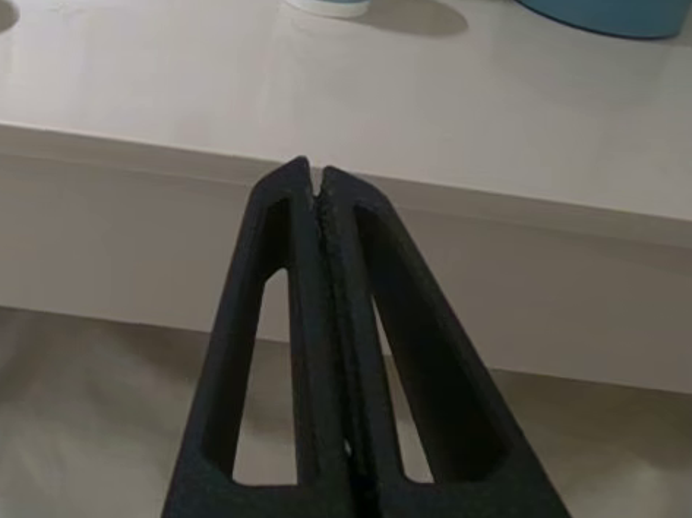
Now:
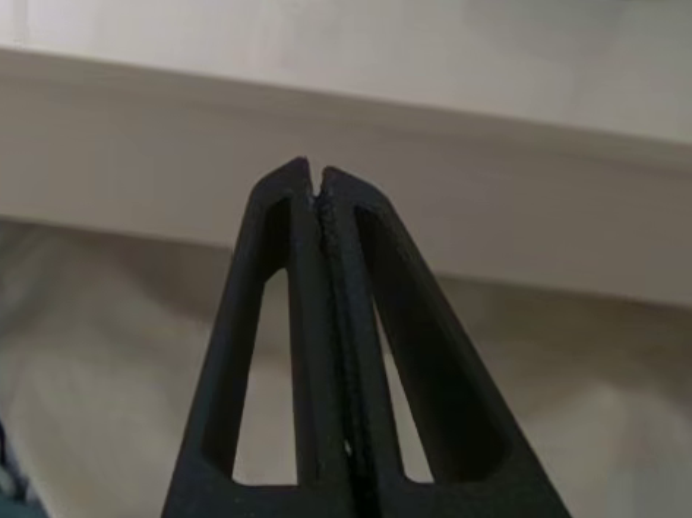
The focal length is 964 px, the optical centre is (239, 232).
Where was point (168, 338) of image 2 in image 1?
[163, 405]
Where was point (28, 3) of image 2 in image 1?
[7, 58]
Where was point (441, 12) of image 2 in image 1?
[465, 62]
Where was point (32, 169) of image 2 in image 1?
[8, 251]
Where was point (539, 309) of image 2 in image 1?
[568, 374]
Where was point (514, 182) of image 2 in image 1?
[558, 270]
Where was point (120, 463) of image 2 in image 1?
out of view
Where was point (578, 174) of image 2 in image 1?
[633, 263]
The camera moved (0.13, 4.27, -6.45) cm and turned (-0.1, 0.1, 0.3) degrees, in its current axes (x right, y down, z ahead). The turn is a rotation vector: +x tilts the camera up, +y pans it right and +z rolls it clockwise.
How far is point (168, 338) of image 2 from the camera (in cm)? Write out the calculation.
In image 1: (163, 405)
Lens distortion: small
Corrected for the turn = (163, 405) rotated by (0.1, -0.1, -0.3) degrees = (162, 404)
Parallax in y = 404 - 338 = 66 px
Pixels from centre = 404 - 232 = 172 px
Depth = (focal length * move down - pixels from centre * move ahead) / parallax = (964 * 4.27 - 172 * (-6.45)) / 66 = (4116.28 - (-1109.4)) / 66 = 5225.68 / 66 = 79.2 cm
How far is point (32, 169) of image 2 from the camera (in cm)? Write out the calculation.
In image 1: (8, 251)
Lens distortion: small
Corrected for the turn = (8, 251) rotated by (0.1, -0.1, -0.3) degrees = (6, 251)
Parallax in y = 251 - 169 = 82 px
Pixels from centre = 251 - 232 = 19 px
Depth = (focal length * move down - pixels from centre * move ahead) / parallax = (964 * 4.27 - 19 * (-6.45)) / 82 = (4116.28 - (-122.55)) / 82 = 4238.83 / 82 = 51.7 cm
